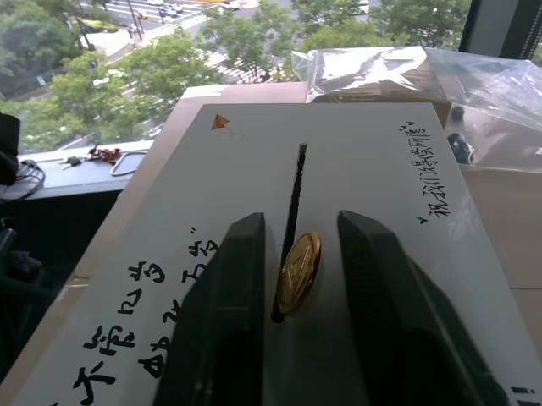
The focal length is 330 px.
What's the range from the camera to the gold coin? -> approx. 85 millimetres
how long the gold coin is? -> approx. 23 millimetres
